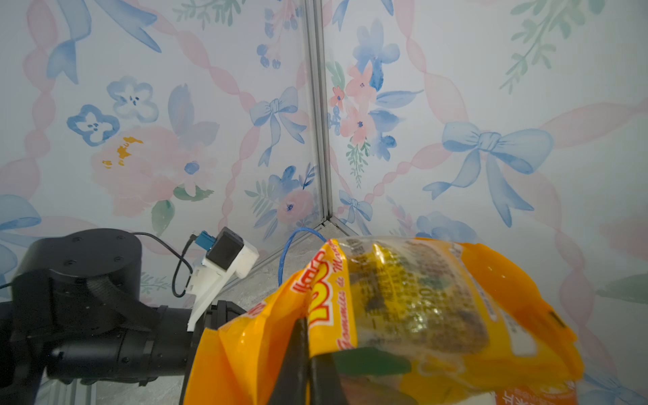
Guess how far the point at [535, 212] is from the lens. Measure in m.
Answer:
0.350 m
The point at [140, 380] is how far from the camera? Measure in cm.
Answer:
21.6 cm
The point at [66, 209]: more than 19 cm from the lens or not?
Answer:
Yes
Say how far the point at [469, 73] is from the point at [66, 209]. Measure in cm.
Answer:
70.7 cm
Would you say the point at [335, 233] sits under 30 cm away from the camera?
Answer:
No
